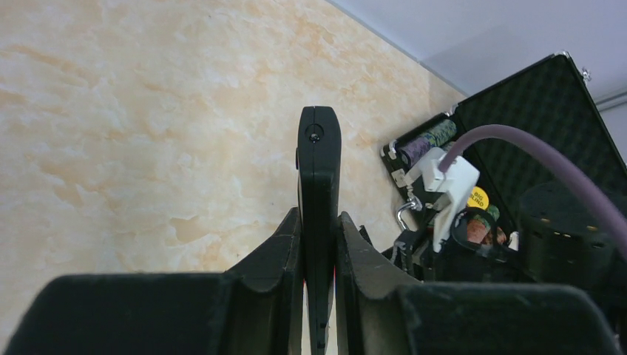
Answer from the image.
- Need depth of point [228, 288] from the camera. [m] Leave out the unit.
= 0.040
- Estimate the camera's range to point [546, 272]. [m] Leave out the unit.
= 0.204
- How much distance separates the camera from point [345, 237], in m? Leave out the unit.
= 0.108
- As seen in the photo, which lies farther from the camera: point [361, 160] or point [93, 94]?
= point [361, 160]
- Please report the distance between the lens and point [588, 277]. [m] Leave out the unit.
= 0.193
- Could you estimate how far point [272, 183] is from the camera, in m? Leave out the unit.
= 0.420
